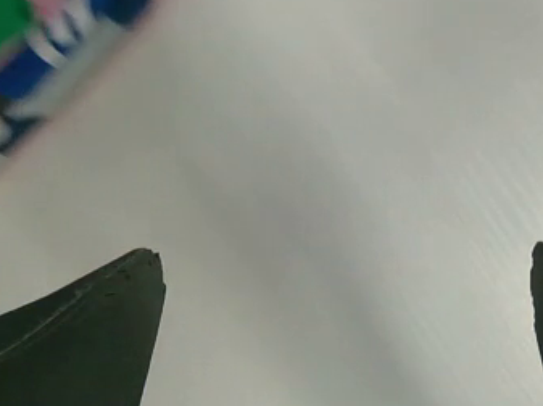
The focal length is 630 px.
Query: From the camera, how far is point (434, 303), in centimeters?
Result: 27.2 centimeters
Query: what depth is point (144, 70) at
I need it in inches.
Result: 12.0 inches
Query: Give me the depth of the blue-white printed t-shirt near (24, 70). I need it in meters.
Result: 0.271 meters
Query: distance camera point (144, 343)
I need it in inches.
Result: 5.5 inches
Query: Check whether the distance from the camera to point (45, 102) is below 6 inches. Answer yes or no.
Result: no
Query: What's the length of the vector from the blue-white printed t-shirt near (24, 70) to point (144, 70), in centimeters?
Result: 5.4 centimeters
